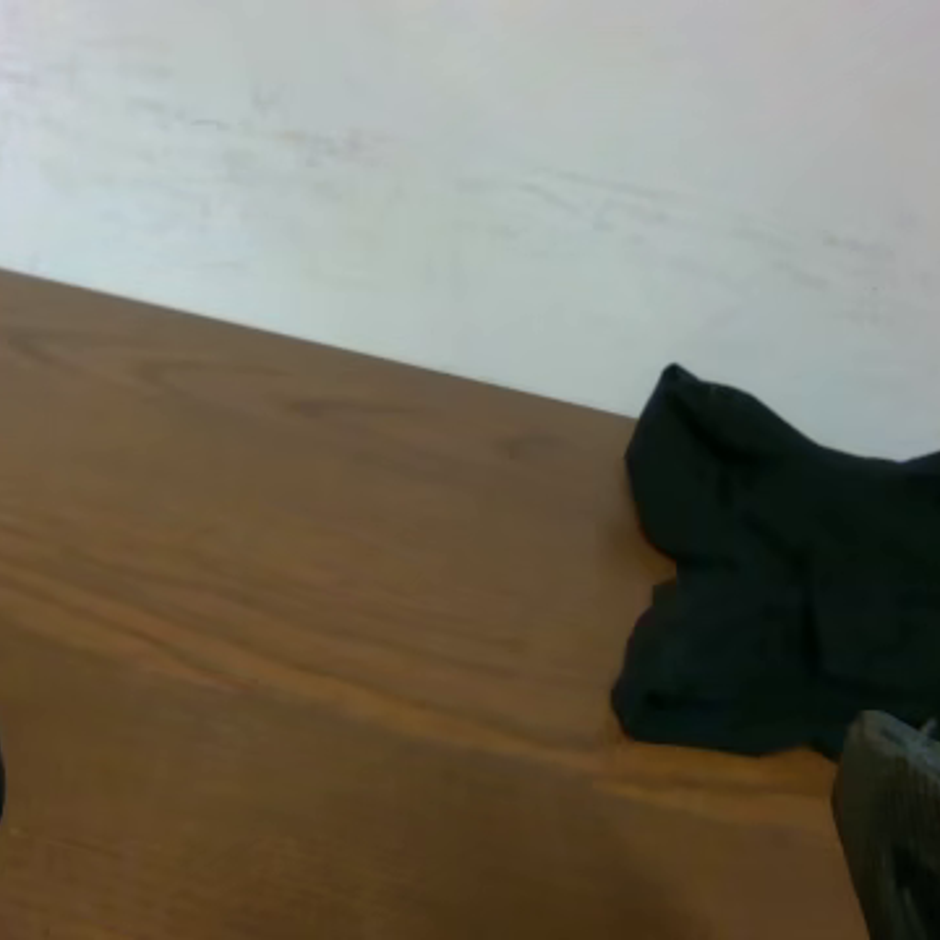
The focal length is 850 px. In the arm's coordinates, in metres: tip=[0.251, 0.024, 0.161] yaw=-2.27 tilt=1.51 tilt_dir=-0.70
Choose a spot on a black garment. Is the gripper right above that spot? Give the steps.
Black garment: at (818, 622)
Where the gripper would land: below the picture
Error right in the picture ≈ 0.200 m
Error up in the picture ≈ 0.240 m
Picture right, in the arm's axes = (cos(yaw), sin(yaw)) = (cos(-2.27), sin(-2.27)) = (-0.644, -0.765)
Picture up, in the arm's axes = (-sin(yaw), cos(yaw)) = (0.765, -0.644)
Move = error right × picture right + error up × picture up = 0.200 × (-0.644, -0.765) + 0.240 × (0.765, -0.644) = (0.055, -0.308) m
Target = tip + move = (0.251, 0.024) + (0.055, -0.308) = (0.306, -0.284) m
Distance to move = √(0.055² + (-0.308)²) = 0.313 m
Lined up (within 0.02 m)? 0.313 ≥ 0.02, so no
